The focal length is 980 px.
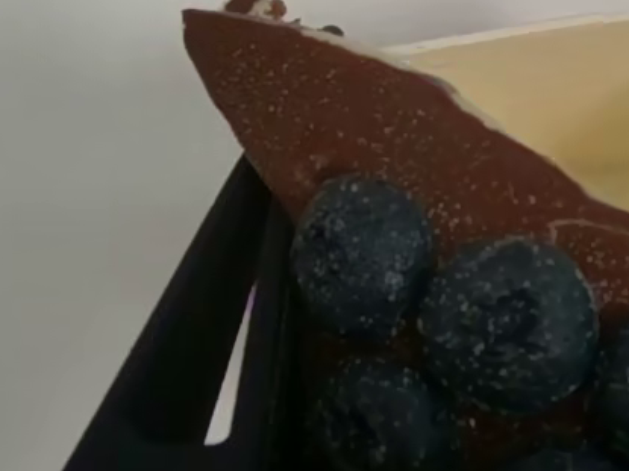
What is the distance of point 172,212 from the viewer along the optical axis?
33.0 centimetres

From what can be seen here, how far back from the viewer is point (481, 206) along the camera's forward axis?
10.5 cm

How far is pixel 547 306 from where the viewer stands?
9.3 centimetres

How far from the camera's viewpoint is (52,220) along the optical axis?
0.33 m

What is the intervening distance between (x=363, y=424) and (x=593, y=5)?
0.27 metres

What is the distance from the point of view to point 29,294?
0.33 m

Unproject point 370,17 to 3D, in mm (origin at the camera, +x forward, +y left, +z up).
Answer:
(336, -20, 76)

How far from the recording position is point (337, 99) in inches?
4.50

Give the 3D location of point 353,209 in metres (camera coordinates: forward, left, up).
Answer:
(0.103, -0.004, 0.003)

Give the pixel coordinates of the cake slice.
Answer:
(487, 261)

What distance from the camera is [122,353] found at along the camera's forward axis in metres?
0.32

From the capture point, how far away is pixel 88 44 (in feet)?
1.13

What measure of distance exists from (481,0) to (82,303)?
0.554ft
